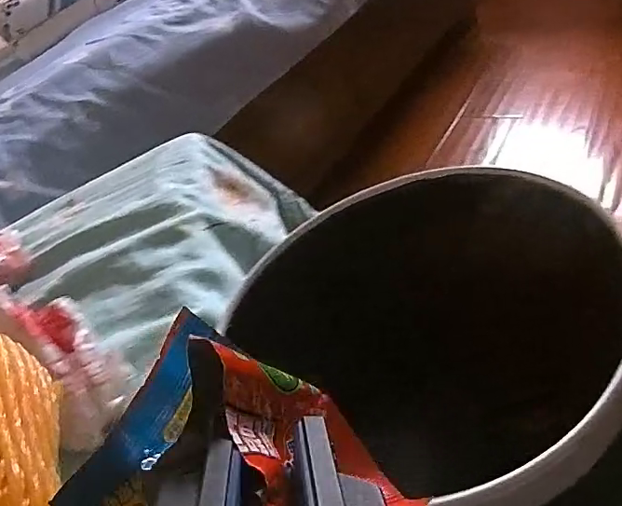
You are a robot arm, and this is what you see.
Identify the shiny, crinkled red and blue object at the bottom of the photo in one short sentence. It looks like a snack wrapper.
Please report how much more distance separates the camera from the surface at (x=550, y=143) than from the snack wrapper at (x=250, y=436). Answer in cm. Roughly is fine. About 95 centimeters further away.
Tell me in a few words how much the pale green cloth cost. Can't tell from the photo.
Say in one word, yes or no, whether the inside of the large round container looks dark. Yes
